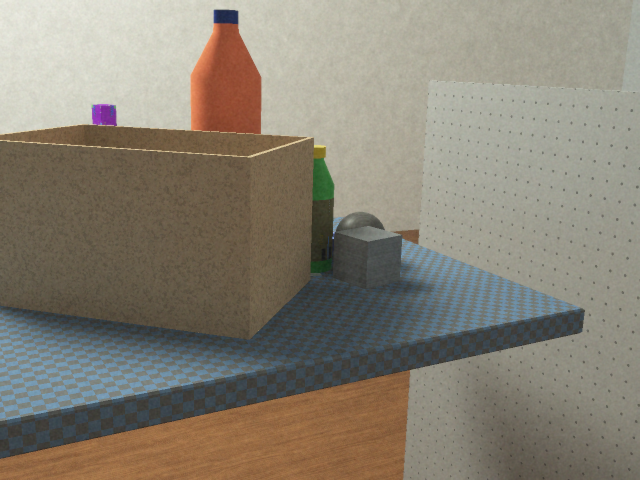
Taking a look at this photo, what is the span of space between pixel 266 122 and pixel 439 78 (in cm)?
132.8

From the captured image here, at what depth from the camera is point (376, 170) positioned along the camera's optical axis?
492.2cm

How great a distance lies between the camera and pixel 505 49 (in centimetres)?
515.4

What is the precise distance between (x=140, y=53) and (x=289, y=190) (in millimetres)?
3628

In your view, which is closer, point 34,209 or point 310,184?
point 34,209

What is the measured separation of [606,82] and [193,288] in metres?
5.682

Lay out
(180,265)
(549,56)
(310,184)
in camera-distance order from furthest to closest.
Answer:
(549,56)
(310,184)
(180,265)

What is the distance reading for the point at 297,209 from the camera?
0.769 m

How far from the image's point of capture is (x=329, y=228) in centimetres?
87.3

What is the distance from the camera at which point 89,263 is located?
2.258 feet

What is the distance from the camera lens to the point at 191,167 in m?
0.636

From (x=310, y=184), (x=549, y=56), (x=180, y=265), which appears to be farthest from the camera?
(x=549, y=56)

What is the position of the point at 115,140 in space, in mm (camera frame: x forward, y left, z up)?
(870, 251, 122)

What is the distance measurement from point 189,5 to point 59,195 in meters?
3.726

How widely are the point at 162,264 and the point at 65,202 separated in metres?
0.114

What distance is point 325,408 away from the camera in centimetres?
244.6

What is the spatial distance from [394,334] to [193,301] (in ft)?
0.639

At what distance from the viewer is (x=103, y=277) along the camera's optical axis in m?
0.688

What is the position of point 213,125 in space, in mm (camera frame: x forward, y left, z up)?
(854, 128, 138)

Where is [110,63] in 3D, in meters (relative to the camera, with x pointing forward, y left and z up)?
(4.013, 1.187, 1.000)

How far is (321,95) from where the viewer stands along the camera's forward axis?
181.67 inches

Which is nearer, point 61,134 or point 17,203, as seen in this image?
point 17,203

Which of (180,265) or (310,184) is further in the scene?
(310,184)
